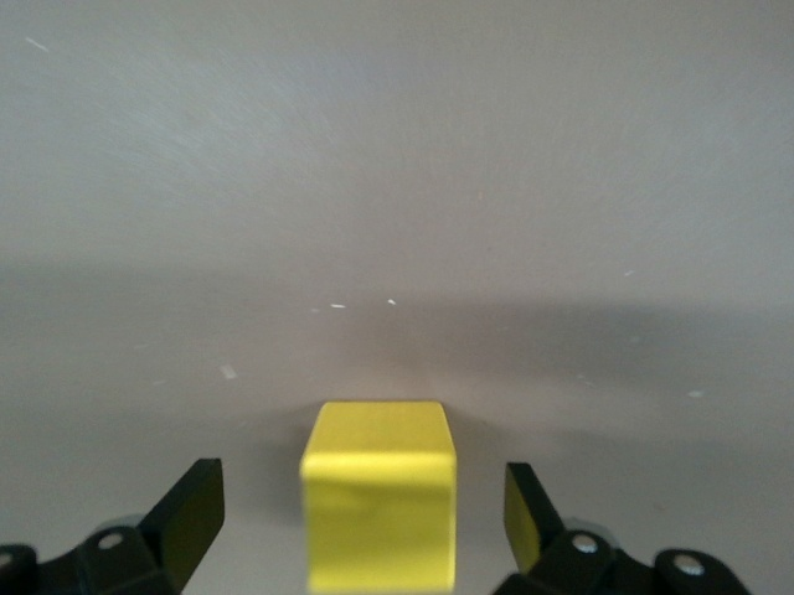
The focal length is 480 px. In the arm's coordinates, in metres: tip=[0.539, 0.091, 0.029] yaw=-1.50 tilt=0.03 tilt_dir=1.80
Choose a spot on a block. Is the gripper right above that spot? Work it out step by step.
Block: pixel (379, 496)
Where the gripper would land: (368, 474)
Offset right in the image ≈ 0.005 m
Offset up in the image ≈ 0.004 m
Image right, in the arm's axes = (cos(yaw), sin(yaw)) = (cos(-1.50), sin(-1.50)) = (0.071, -0.997)
Image up, in the arm's axes = (-sin(yaw), cos(yaw)) = (0.997, 0.071)
Move = offset right · image right + offset up · image up = 0.005 · (0.071, -0.997) + 0.004 · (0.997, 0.071) = (0.004, -0.005) m
Target = tip + move = (0.539, 0.091) + (0.004, -0.005) = (0.543, 0.086) m
Distance to move = √(0.004² + (-0.005)²) = 0.006 m
Lined up (within 0.02 m)? 0.006 < 0.02, so yes
